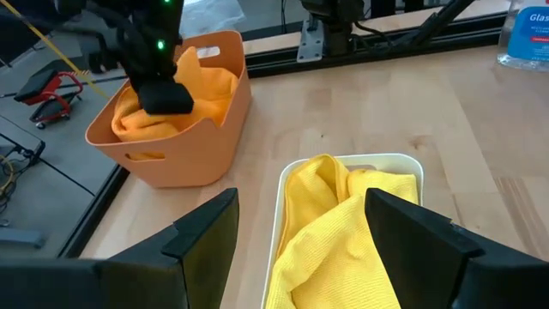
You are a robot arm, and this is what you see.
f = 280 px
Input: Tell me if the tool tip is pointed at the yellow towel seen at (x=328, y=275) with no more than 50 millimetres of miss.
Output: no
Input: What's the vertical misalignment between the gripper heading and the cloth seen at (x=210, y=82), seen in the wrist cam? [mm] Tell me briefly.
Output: 12 millimetres up in the wrist view.
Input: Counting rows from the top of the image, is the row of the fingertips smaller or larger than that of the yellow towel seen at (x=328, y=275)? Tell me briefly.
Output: The row number is smaller for the fingertips.
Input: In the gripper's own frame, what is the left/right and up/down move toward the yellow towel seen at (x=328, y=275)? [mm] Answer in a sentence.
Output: It's 33 millimetres to the right and 114 millimetres down in the gripper's frame.
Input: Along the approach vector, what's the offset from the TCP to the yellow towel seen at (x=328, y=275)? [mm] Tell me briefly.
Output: Around 86 millimetres forward.
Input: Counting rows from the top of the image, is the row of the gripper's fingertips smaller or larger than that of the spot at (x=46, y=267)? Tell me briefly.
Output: The row number is smaller for the gripper's fingertips.
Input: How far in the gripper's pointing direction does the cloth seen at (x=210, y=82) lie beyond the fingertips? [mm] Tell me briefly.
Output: Approximately 413 millimetres.
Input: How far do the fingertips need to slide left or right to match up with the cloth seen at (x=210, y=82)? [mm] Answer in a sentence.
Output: It's 130 millimetres to the left.
